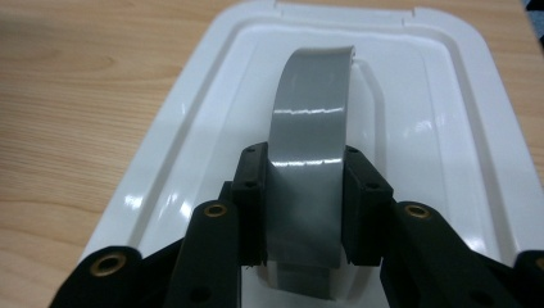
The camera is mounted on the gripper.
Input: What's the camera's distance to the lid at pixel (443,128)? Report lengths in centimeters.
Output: roughly 15.2 centimeters
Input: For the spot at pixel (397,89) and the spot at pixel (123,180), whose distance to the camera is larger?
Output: the spot at pixel (397,89)
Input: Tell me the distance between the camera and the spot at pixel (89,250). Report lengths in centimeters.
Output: roughly 12.0 centimeters
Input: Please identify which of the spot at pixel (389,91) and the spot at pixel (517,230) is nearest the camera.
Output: the spot at pixel (517,230)
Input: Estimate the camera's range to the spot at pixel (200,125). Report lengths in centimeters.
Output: roughly 15.5 centimeters
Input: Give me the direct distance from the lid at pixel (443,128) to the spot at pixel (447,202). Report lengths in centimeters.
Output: roughly 4.4 centimeters
